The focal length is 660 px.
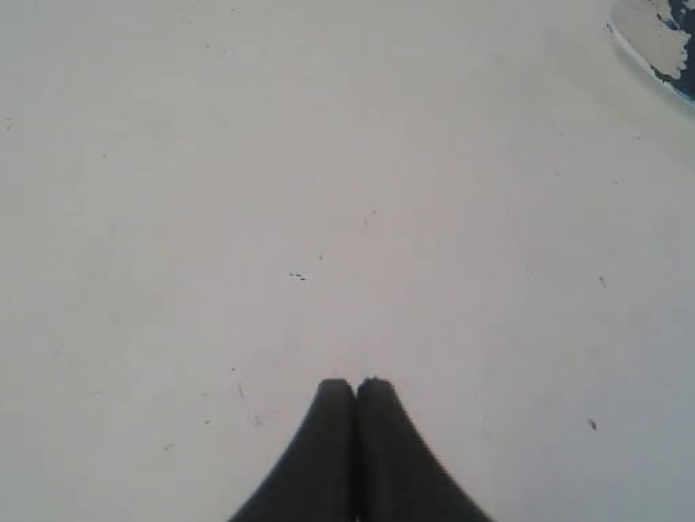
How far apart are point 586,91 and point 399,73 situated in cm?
12.2

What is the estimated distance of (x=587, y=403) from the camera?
0.876 feet

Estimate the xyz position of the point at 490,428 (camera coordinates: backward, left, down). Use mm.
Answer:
(-262, -56, 65)

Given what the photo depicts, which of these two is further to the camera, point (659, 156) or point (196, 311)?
point (659, 156)

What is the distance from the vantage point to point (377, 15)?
521 mm

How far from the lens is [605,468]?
0.25m

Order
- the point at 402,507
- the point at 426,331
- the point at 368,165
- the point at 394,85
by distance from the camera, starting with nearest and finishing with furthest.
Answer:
the point at 402,507 → the point at 426,331 → the point at 368,165 → the point at 394,85

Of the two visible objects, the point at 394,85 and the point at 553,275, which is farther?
the point at 394,85

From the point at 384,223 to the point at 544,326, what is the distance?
0.10 m

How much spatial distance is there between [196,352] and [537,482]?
15.1 centimetres

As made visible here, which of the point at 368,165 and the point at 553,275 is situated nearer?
the point at 553,275

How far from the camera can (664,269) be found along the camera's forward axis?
1.032 ft

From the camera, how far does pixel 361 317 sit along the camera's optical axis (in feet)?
1.00

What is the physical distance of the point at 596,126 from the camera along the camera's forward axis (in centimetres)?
39.9

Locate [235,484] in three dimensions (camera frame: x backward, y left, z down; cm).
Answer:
(-25.1, 4.2, 8.4)

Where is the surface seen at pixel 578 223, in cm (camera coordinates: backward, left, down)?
(-34.1, -11.8, -1.9)

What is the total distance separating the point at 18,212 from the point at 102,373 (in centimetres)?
13.8

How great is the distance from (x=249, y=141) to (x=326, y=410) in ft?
1.08

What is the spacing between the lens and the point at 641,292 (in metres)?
0.30

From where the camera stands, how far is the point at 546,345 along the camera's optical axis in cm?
28.8

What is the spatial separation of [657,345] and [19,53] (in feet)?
1.60

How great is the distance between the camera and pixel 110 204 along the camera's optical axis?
377 mm

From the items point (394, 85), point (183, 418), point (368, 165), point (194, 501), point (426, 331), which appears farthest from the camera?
point (394, 85)
